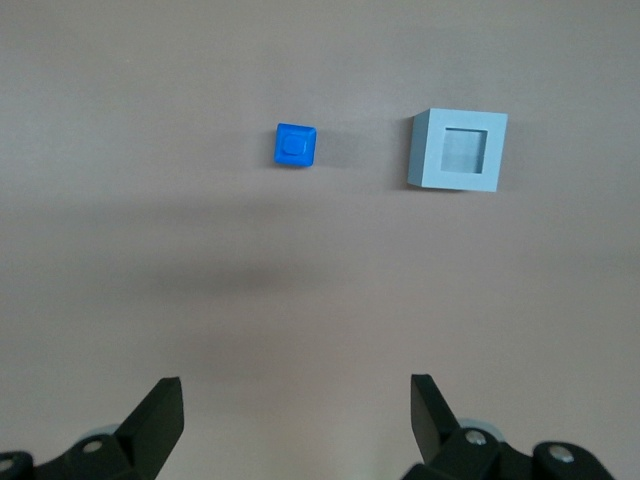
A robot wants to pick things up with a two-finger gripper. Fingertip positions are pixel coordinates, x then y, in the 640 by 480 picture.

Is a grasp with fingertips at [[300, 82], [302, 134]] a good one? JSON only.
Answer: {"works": false, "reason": "finger_hits_object"}

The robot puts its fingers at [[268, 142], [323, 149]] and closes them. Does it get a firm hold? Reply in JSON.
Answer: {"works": true}

